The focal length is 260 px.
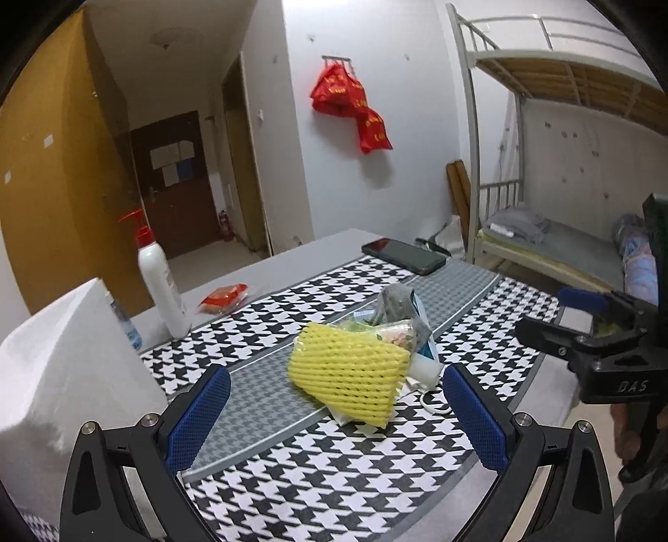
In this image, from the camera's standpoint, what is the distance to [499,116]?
1449 millimetres

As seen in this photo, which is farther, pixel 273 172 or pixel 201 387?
pixel 273 172

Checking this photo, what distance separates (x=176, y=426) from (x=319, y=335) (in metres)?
0.175

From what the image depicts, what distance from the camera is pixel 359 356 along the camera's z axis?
0.660ft

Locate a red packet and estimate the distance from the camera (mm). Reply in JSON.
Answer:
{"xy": [223, 294], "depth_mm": 393}

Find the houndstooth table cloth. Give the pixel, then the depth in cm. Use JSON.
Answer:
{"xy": [334, 466], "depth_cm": 17.0}

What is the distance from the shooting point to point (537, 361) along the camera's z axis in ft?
0.710

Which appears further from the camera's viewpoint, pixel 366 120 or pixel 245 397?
pixel 366 120

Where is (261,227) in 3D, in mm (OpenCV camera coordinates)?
(-816, -694, 2700)

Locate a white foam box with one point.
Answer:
(54, 367)

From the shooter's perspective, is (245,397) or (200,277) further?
(200,277)

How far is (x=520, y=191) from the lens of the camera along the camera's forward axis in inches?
62.61

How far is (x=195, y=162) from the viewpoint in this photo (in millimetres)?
2912

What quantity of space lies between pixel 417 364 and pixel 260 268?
0.391 metres

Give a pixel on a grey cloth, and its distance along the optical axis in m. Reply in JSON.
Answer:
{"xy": [394, 307], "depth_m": 0.260}

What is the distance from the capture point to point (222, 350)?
1.015 feet

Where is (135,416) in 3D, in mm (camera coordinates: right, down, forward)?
(-159, 100, 138)

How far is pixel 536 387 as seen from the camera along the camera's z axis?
189 millimetres

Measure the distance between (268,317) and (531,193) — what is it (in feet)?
7.272

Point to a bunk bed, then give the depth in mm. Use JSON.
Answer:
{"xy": [542, 250], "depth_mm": 1008}

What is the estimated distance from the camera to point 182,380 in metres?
0.263

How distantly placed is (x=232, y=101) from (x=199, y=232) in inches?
78.39

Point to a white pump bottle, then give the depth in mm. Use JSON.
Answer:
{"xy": [161, 283], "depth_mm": 296}
